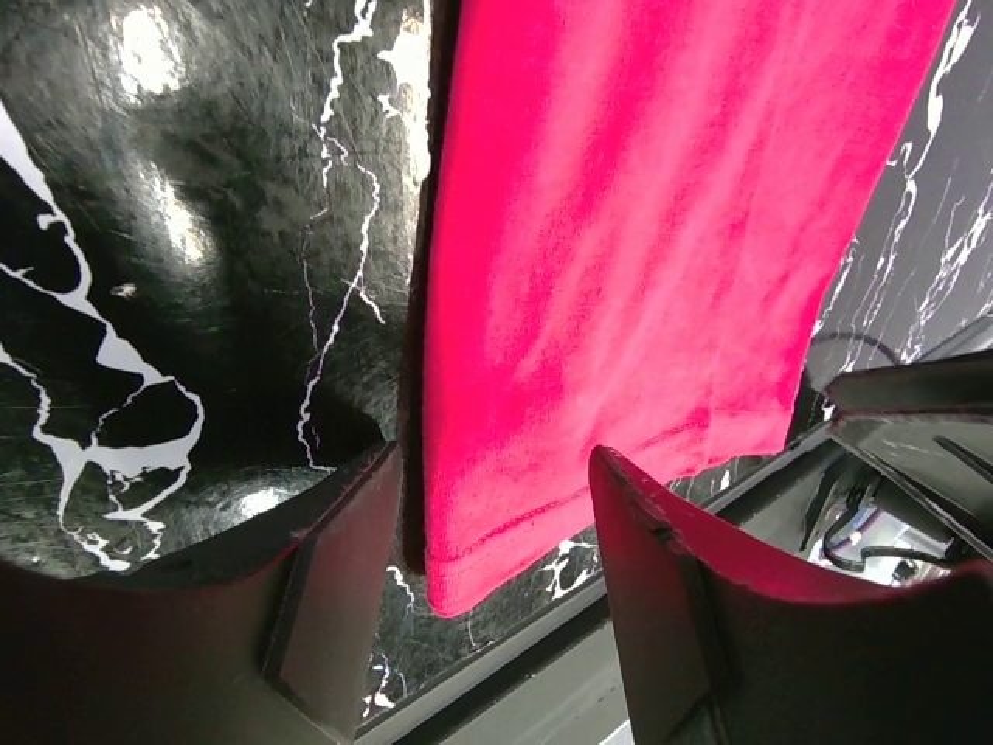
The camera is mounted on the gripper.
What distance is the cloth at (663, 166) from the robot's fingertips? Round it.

~3 in

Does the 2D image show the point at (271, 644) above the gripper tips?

no

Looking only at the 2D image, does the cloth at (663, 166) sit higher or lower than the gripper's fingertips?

higher

